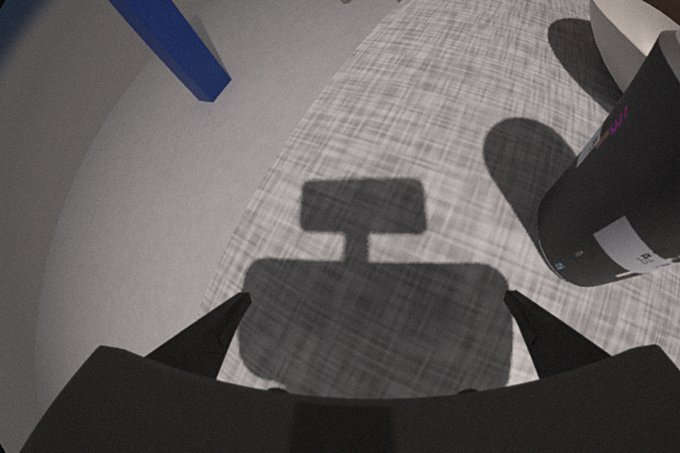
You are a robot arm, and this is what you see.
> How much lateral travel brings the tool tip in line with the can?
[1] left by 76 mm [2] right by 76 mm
2
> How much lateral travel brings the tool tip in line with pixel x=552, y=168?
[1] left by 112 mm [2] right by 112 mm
2
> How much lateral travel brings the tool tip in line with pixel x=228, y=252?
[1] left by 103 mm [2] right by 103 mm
1
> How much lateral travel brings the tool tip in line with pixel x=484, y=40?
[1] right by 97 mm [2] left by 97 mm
1
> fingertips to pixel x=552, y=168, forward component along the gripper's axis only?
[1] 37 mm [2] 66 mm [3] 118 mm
2
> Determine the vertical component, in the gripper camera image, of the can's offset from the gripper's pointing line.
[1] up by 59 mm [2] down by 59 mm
1
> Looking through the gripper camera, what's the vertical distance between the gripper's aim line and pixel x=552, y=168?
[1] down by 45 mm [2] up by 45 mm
2
